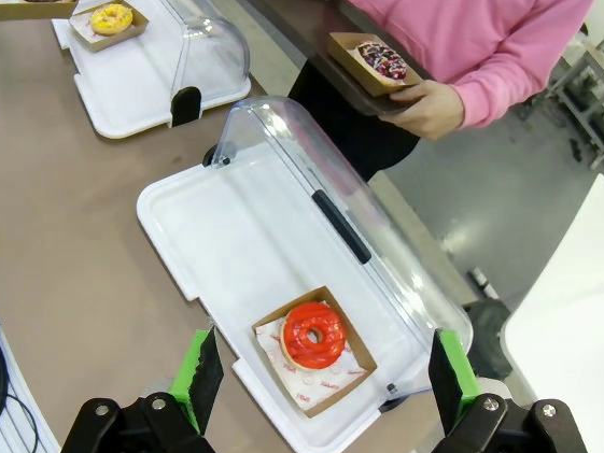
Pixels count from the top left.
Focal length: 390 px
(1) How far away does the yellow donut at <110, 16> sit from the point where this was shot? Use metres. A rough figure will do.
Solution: 0.67 m.
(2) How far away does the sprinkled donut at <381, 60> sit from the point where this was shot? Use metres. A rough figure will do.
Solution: 0.53 m.
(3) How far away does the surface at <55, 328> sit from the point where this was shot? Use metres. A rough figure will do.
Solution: 0.43 m.
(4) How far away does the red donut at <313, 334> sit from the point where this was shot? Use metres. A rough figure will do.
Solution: 0.52 m.
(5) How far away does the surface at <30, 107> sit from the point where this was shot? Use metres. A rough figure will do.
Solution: 0.55 m.
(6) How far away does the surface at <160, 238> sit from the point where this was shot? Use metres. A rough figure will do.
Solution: 0.51 m.
